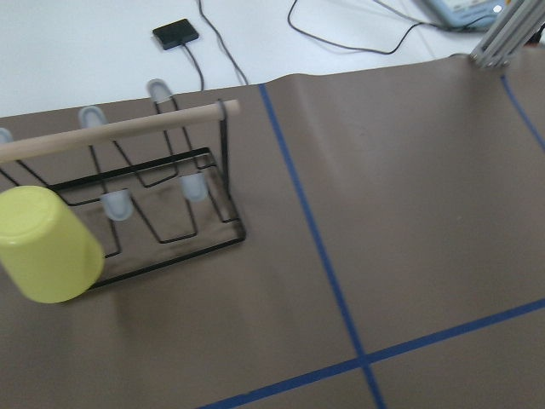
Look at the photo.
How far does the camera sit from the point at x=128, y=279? 44.3 centimetres
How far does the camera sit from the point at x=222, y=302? 45.3 centimetres
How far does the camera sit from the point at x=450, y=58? 69.9 centimetres
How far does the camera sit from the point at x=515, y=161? 63.4 centimetres
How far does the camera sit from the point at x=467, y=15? 88.6 centimetres
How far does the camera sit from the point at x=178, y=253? 46.5 centimetres
